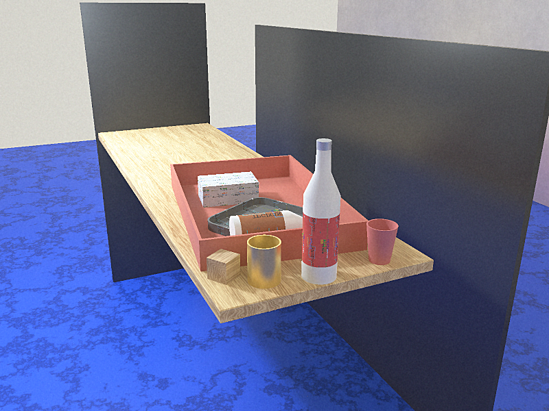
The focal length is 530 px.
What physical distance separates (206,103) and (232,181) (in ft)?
3.73

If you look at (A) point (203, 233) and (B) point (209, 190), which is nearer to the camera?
(A) point (203, 233)

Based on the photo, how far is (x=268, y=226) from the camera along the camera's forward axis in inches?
47.59

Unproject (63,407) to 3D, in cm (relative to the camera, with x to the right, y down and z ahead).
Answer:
(-73.5, 70.4, 184.7)

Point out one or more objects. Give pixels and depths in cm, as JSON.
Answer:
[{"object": "mug", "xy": [263, 261], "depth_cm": 107.4}, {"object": "cup", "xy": [381, 240], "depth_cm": 116.7}, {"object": "cube", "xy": [223, 266], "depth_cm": 109.9}, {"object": "bottle", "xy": [320, 220], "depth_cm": 106.2}]

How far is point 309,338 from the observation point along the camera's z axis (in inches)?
87.95

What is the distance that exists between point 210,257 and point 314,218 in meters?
0.24

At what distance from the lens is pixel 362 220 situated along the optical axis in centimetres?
126.1

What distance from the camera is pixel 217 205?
153.2 cm

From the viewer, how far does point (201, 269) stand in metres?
1.16

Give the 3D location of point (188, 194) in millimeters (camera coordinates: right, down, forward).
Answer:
(-264, -35, 1627)

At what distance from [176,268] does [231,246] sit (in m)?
1.70

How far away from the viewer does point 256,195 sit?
155.4cm

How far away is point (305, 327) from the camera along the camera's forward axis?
7.577 ft

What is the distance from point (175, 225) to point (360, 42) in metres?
0.91

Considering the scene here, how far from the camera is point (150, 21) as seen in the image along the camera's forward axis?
2.34 m

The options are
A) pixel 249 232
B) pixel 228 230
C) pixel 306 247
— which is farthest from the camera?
pixel 228 230

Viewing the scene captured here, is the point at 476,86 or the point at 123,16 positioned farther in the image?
the point at 123,16
